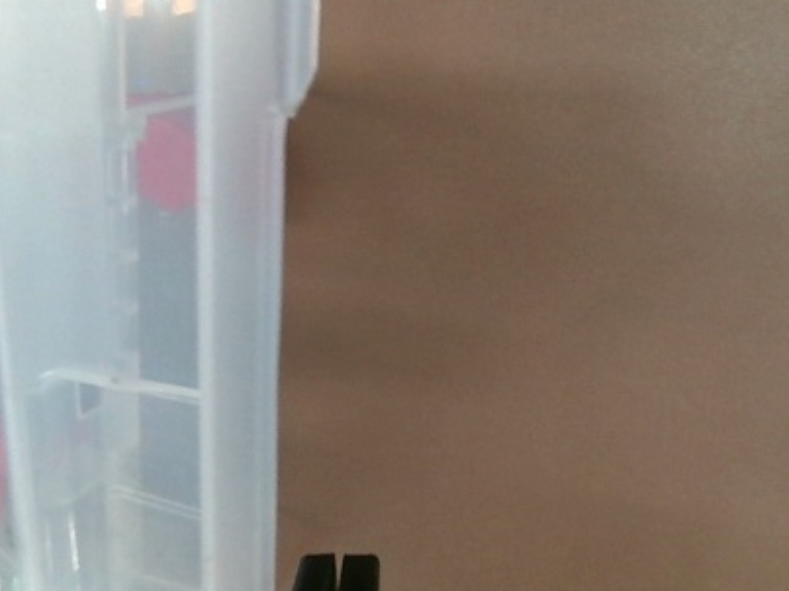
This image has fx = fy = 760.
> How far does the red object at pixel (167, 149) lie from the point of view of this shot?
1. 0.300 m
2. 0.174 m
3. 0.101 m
2.
